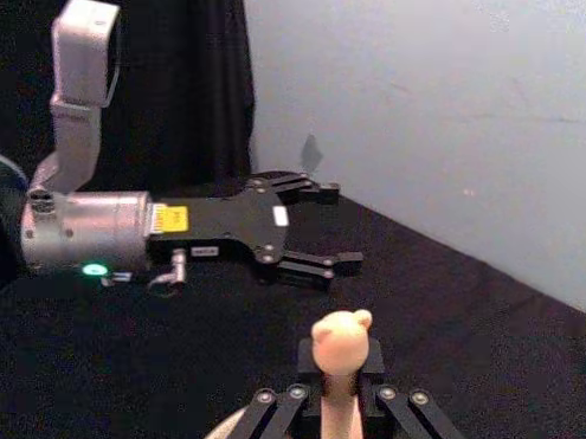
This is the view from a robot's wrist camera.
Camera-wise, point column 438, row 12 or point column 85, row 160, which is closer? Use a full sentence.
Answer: Of point column 438, row 12 and point column 85, row 160, the lower depth value goes to point column 85, row 160.
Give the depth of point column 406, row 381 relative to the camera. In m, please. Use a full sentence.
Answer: The z-distance from the camera to point column 406, row 381 is 0.369 metres.
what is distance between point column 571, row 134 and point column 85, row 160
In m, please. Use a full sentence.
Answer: The direct distance between point column 571, row 134 and point column 85, row 160 works out to 0.412 metres.
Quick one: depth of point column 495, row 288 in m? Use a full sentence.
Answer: Along the camera's viewing axis, point column 495, row 288 is 0.486 metres out.
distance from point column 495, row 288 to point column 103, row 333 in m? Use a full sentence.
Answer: The distance from point column 495, row 288 to point column 103, row 333 is 0.391 metres.
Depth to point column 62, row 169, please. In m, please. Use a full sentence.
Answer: From the viewpoint of this photo, point column 62, row 169 is 0.280 metres away.
